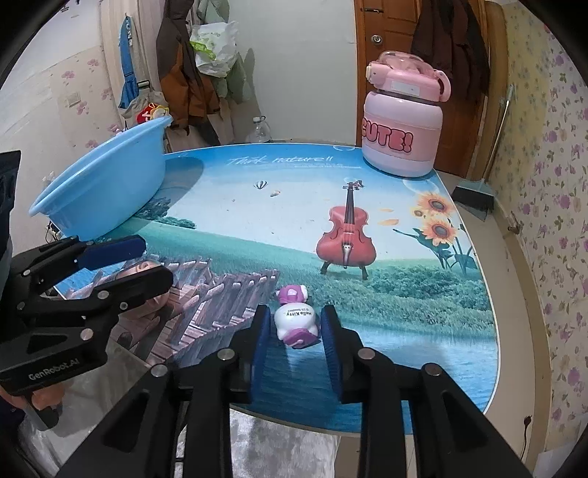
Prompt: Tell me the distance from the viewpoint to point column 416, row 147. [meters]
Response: About 0.208 m from the camera.

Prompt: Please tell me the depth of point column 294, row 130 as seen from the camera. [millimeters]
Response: Depth: 1513 mm.

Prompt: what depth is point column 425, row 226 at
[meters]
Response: Point column 425, row 226 sits about 0.183 m away.

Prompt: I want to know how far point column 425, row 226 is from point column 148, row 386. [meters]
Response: Close to 0.225 m.

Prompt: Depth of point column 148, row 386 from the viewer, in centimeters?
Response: It's 5.3 cm away.

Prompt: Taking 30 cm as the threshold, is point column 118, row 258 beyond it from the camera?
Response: No

